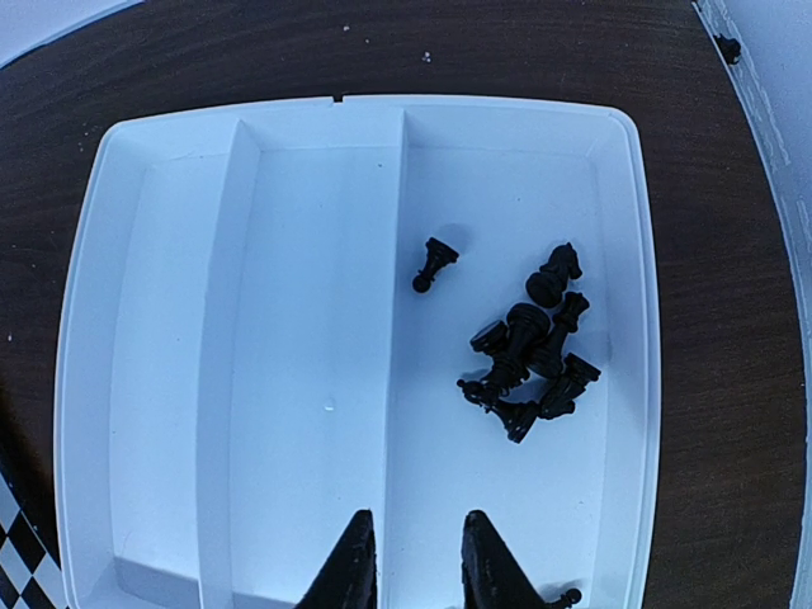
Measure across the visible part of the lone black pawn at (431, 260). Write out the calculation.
Physical size ≈ 2.2 cm
Edge pixels: (412, 280), (447, 245)
Size in pixels = sqrt((447 - 412)^2 + (280 - 245)^2) = 49 px
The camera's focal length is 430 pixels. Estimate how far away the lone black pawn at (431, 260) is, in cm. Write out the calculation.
Depth = focal length * physical size / size in pixels = 430 * 2.2 / 49 = 19.3 cm
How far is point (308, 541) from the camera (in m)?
0.177
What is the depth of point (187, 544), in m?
0.178
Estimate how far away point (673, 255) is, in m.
0.198
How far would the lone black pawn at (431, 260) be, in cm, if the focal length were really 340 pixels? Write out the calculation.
Depth = focal length * physical size / size in pixels = 340 * 2.2 / 49 = 15.3 cm
